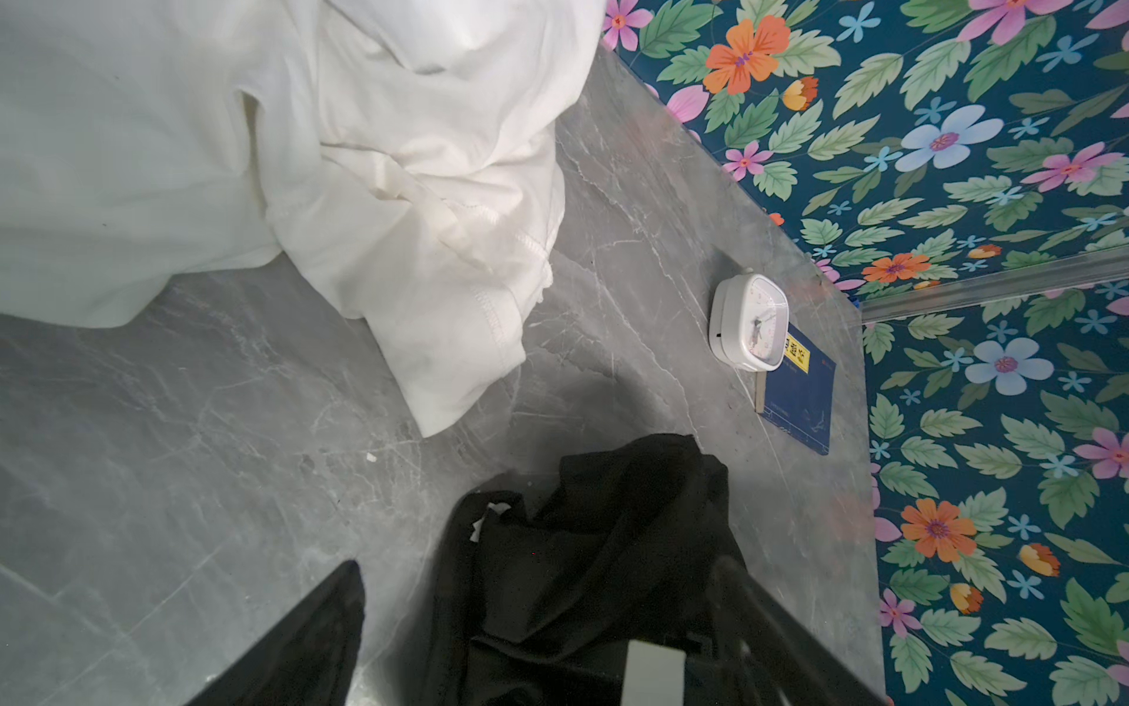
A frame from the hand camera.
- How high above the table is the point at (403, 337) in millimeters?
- 30 millimetres
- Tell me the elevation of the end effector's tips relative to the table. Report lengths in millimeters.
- 157 millimetres
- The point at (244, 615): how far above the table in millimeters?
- 0 millimetres
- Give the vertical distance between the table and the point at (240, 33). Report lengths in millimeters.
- 80 millimetres
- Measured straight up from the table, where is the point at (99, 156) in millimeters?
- 54 millimetres
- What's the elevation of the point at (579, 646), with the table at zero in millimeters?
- 64 millimetres
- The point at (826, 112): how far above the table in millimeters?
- 106 millimetres
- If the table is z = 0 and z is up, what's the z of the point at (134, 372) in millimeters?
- 0 millimetres
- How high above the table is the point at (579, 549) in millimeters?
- 46 millimetres
